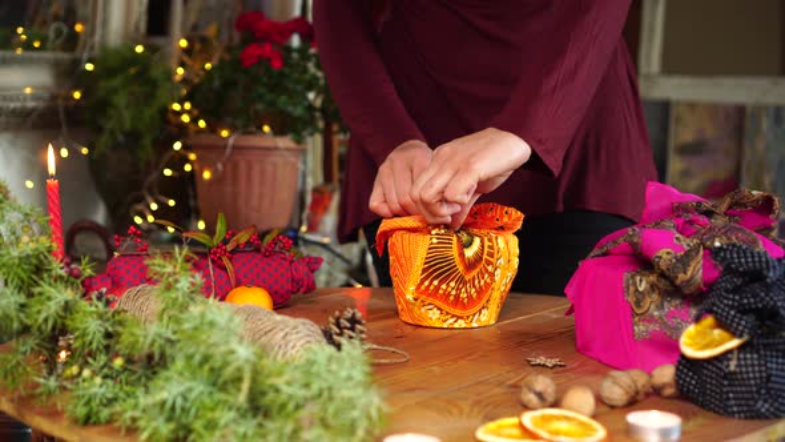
<question>I'd like to know the width of the orange fabric gift wrap seen at (x=453, y=266). Use m.</question>
<answer>0.15</answer>
<question>Can you tell whether the terracotta flower pot is broader than 0.3m? (Y/N)</question>
<answer>N</answer>
<question>closer one? the orange fabric gift wrap seen at (x=453, y=266) / the ball of twine</question>
<answer>ball of twine</answer>
<question>Pick the nearer of the terracotta flower pot and the pink fabric gift wrap seen at (x=246, y=273).</question>
<answer>pink fabric gift wrap</answer>
